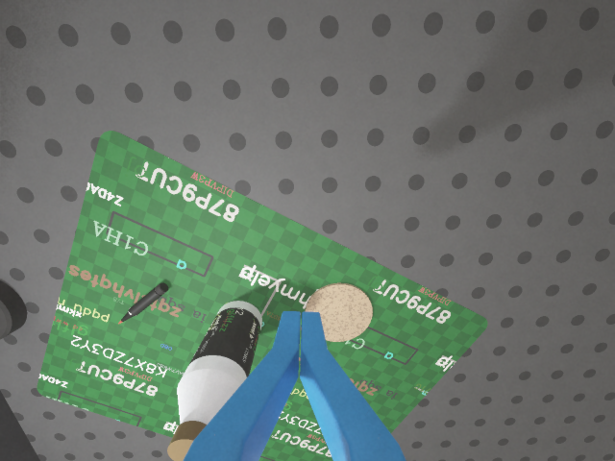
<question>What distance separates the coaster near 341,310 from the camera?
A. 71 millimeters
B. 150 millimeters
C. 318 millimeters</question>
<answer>C</answer>
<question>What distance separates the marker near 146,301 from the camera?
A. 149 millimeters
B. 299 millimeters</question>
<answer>B</answer>
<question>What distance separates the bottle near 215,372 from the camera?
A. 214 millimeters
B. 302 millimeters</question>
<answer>A</answer>
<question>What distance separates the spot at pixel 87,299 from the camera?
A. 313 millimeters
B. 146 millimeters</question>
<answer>A</answer>
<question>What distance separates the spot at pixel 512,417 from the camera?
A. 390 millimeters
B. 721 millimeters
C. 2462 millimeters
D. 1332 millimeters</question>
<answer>A</answer>
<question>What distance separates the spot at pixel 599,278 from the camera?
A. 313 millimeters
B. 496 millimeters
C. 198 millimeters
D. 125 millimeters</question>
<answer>A</answer>
